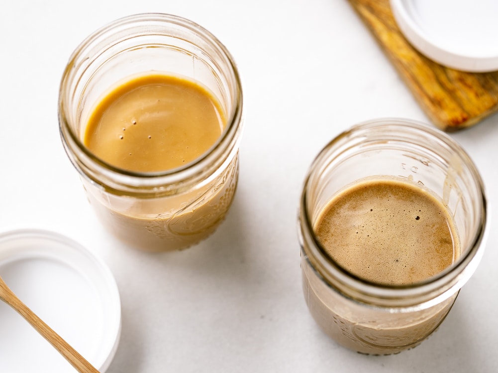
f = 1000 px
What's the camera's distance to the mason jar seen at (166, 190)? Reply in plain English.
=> The estimated depth of the mason jar seen at (166, 190) from the camera is 45.9cm.
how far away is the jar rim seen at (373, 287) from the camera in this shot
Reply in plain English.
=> The jar rim seen at (373, 287) is at a depth of 42.7cm.
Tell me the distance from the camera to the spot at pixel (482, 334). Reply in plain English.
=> The range from the camera to the spot at pixel (482, 334) is 53.8cm.
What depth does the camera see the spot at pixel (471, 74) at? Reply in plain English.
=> The camera is separated from the spot at pixel (471, 74) by 56.6cm.
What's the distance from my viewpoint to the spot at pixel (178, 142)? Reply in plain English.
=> Measured from the camera, the spot at pixel (178, 142) is 50.0cm away.
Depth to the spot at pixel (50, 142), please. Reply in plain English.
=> The spot at pixel (50, 142) appears at a camera distance of 55.4cm.
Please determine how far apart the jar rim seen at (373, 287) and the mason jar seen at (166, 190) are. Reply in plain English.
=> The actual distance between the jar rim seen at (373, 287) and the mason jar seen at (166, 190) is close to 10.7cm.
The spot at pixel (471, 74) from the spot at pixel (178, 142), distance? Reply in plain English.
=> The distance of the spot at pixel (471, 74) from the spot at pixel (178, 142) is about 17.6cm.
